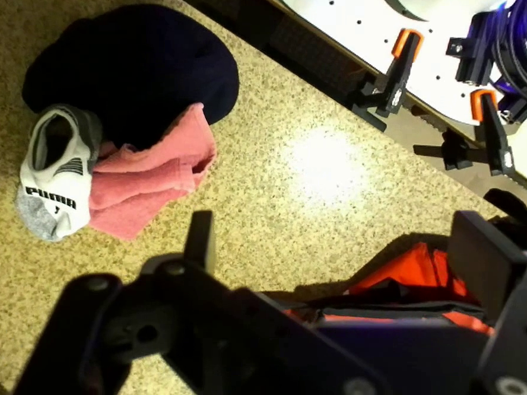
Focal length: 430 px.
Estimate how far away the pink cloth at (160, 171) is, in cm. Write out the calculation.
Real size ≈ 15.1 cm
Edge pixels: (89, 204), (215, 147)
Size in pixels = √((215 − 89)² + (204 − 147)²) = 138 px
Depth = focal length × real size ÷ size in pixels = 430 × 15.1 ÷ 138 = 47.1 cm
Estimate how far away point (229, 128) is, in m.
0.515
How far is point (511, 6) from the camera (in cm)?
49.4
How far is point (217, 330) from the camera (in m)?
0.090
